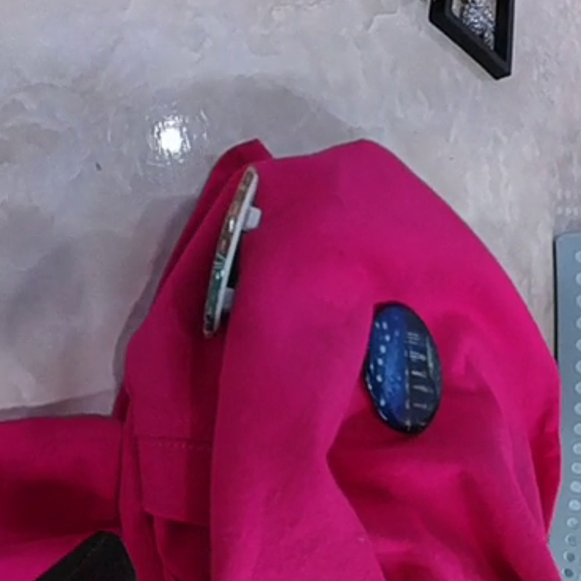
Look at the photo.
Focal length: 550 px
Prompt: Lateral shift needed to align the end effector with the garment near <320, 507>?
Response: 7 millimetres left

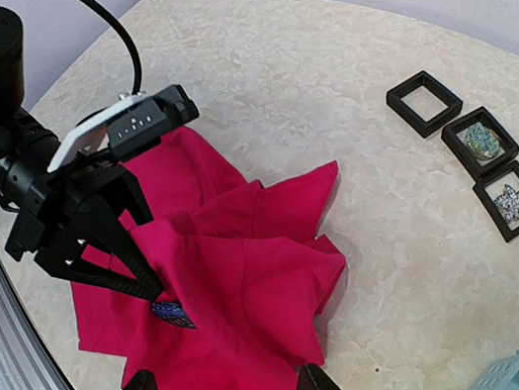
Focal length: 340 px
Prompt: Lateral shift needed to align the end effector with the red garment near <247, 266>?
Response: 20 millimetres right

